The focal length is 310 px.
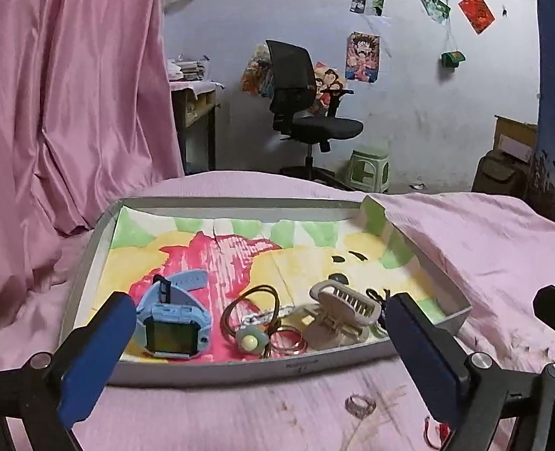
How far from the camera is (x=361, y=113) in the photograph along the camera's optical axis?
2110 mm

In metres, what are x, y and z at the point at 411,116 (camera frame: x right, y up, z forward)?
(1.044, 0.825, 2.132)

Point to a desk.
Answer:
(192, 116)

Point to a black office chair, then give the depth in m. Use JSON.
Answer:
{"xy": [323, 127], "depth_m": 1.638}

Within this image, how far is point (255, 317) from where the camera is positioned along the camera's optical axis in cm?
25.6

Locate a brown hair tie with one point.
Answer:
(248,306)

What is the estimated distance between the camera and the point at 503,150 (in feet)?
4.50

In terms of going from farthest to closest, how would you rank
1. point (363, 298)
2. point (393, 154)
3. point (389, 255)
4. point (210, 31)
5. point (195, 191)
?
point (393, 154) > point (210, 31) > point (195, 191) > point (389, 255) > point (363, 298)

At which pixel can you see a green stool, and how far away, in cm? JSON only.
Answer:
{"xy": [370, 170], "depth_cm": 200.5}

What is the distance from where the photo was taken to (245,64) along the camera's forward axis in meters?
1.90

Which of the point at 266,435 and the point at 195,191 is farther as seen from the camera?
the point at 195,191

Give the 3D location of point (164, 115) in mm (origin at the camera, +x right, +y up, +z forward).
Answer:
(-356, 347, 893)

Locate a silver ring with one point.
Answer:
[361, 404]

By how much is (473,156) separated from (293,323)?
2.74 m

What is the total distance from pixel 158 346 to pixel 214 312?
72mm

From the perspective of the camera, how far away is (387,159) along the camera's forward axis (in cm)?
202.0

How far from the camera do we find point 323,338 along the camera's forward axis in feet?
0.76

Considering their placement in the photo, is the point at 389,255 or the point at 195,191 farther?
the point at 195,191

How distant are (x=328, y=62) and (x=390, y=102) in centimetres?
55.1

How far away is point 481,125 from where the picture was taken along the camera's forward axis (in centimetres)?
217.4

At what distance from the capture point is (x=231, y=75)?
1.92m

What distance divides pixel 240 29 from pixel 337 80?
0.77m

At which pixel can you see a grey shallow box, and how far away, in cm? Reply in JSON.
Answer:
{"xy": [246, 369], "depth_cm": 18.5}
